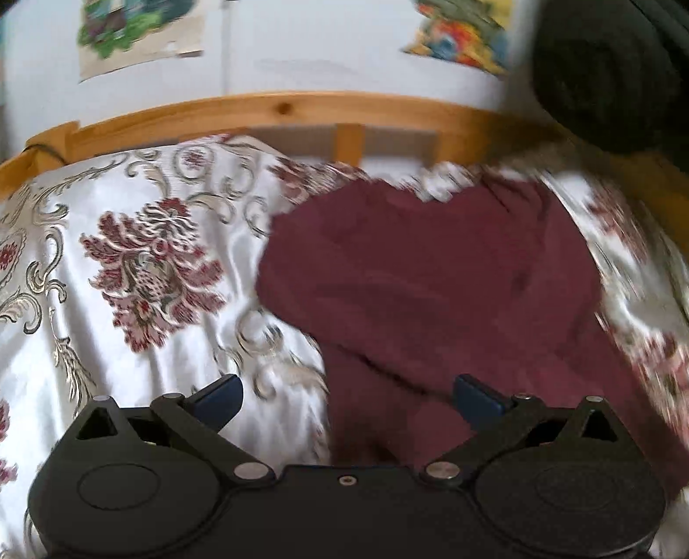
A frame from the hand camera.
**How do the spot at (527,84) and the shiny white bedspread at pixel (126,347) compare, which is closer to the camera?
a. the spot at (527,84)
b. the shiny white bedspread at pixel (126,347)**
b

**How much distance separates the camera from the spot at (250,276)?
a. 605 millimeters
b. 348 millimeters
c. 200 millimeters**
b

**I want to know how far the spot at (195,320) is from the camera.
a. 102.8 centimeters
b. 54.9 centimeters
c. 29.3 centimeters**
c

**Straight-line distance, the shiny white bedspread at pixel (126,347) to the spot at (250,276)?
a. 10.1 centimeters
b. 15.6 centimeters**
b

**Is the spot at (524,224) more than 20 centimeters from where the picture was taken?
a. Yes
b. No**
a

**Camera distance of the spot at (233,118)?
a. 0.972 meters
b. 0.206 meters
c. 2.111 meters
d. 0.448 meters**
d

